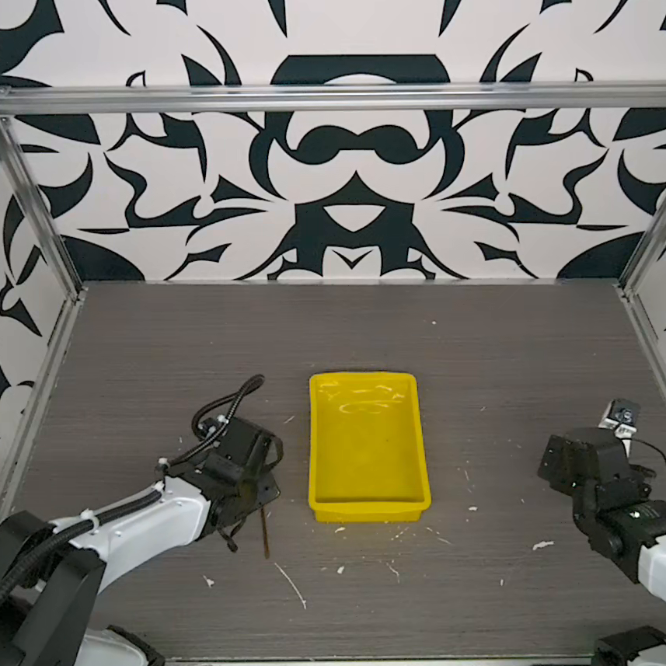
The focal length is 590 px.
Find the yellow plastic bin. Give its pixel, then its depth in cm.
(367, 458), 97.1 cm
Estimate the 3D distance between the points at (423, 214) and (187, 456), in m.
0.69
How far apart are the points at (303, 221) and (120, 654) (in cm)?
80.9
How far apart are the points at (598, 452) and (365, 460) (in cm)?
40.5
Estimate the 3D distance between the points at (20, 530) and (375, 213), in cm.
86.3
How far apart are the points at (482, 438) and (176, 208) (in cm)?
71.7
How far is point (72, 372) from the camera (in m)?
1.13
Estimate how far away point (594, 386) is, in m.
1.12
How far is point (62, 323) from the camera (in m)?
1.25
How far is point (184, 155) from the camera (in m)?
1.05
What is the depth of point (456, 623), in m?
0.82
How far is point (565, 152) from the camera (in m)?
1.05
